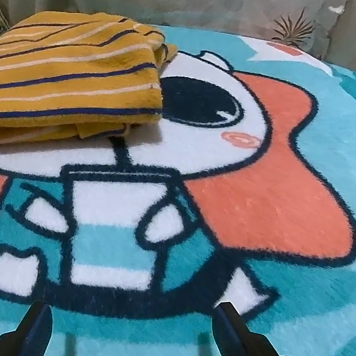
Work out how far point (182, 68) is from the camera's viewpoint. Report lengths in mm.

I'd say 336 mm.

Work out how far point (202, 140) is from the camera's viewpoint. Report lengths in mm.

I'd say 253 mm.

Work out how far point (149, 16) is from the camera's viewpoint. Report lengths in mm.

I'd say 415 mm.

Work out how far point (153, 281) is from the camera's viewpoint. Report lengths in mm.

I'd say 167 mm.

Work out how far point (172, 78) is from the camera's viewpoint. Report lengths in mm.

I'd say 316 mm.

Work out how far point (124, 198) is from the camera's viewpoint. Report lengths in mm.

I'd say 204 mm.

